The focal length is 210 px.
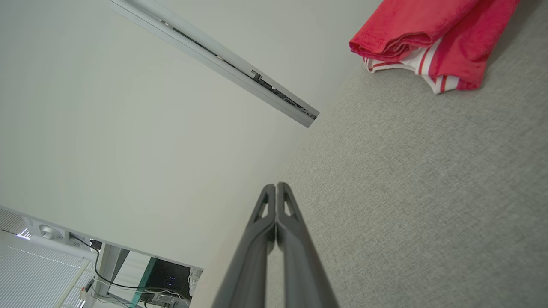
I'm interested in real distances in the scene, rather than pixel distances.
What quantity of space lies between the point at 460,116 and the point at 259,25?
1.917 ft

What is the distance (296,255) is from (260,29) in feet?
2.204

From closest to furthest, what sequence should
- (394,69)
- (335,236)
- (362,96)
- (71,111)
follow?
1. (335,236)
2. (394,69)
3. (362,96)
4. (71,111)

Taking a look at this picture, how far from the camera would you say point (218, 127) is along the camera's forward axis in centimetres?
72.6

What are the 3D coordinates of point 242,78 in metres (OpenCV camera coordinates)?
(-0.097, -0.286, 0.654)

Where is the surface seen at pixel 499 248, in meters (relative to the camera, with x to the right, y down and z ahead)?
(0.124, 0.043, 0.110)

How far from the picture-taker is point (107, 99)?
654 millimetres

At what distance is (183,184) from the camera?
0.837m

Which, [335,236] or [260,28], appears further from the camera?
[260,28]

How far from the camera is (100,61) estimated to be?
0.594 meters

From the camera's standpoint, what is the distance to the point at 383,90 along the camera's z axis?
0.256m

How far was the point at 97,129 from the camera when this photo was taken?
701mm

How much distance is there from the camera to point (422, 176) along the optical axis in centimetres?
16.4

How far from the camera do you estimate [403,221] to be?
161mm

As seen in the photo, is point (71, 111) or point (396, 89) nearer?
point (396, 89)

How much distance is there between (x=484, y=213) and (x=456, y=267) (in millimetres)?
37

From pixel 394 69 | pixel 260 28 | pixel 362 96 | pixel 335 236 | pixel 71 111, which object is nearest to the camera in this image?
pixel 335 236

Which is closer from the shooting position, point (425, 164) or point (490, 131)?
point (490, 131)

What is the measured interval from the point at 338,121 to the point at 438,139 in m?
0.167

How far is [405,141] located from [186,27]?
644mm

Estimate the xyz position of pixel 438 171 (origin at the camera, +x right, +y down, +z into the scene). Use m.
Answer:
(0.124, 0.001, 0.156)

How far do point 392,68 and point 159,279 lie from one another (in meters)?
1.947

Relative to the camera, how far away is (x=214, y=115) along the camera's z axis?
70.5 cm
